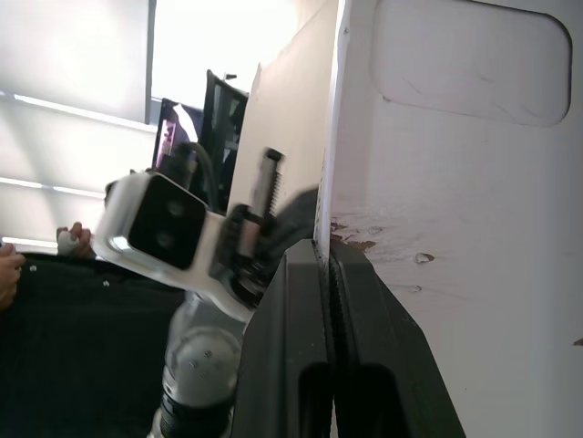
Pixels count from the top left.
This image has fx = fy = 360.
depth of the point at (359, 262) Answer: Depth: 7.8 centimetres.
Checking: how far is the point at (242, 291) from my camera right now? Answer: The depth is 18.3 centimetres.
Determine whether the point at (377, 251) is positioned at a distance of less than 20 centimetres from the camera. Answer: yes
